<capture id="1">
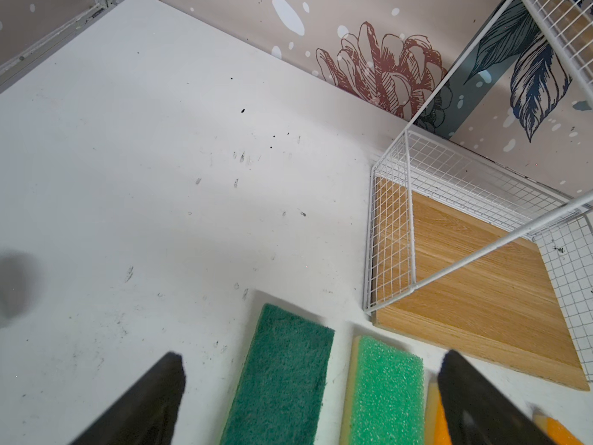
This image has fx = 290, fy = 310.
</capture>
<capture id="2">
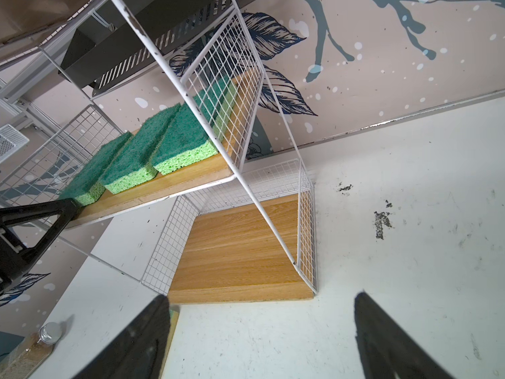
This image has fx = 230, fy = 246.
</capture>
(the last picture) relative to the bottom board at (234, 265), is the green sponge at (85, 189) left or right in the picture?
Left.
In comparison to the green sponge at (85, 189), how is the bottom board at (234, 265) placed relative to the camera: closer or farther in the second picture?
Farther.
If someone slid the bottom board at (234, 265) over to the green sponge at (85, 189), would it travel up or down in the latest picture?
Up.
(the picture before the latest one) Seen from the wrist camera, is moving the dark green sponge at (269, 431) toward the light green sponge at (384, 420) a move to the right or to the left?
Right.
